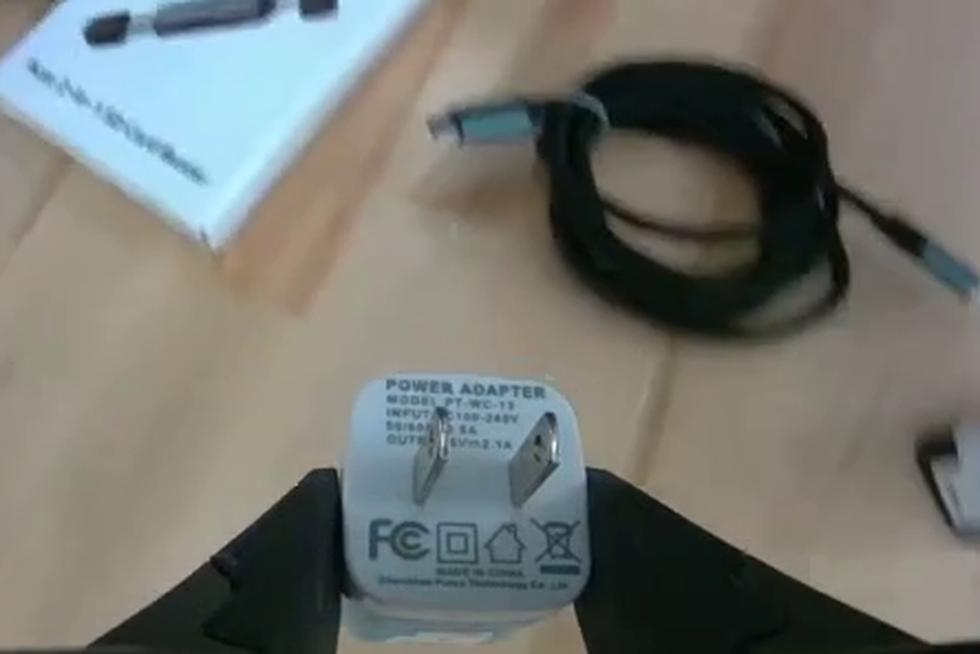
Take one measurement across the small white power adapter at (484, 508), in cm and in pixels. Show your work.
True span ≈ 3.2 cm
Endpoints: (343, 508), (588, 508)
Span in the image = 588 − 343 = 245 px
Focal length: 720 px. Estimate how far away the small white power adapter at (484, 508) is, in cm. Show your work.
Depth = focal length × true span ÷ span in the image = 720 × 3.2 ÷ 245 = 9.4 cm
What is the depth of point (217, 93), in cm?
21.0
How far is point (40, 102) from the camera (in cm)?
20.8
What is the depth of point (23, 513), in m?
0.189
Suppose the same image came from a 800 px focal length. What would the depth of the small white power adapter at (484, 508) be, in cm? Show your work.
Depth = focal length × true span ÷ span in the image = 800 × 3.2 ÷ 245 = 10.4 cm
